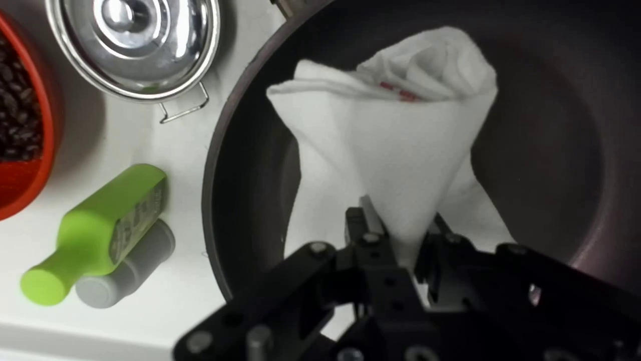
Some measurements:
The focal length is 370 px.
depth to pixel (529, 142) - 25.3 cm
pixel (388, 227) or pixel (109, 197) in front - Pixel (388, 227)
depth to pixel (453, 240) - 12.8 cm
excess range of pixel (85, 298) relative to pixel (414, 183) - 9.6 cm
